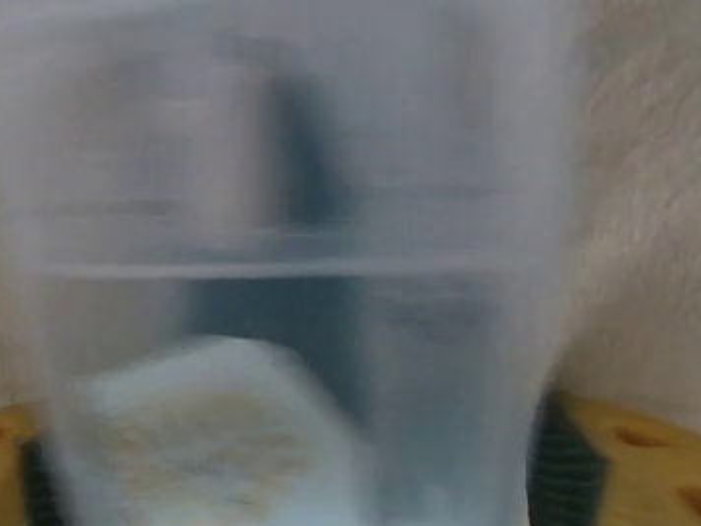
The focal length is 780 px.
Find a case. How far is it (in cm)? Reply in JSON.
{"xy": [270, 257], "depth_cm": 6.9}
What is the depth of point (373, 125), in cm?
6.5
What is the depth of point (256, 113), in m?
0.065
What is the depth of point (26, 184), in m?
0.072
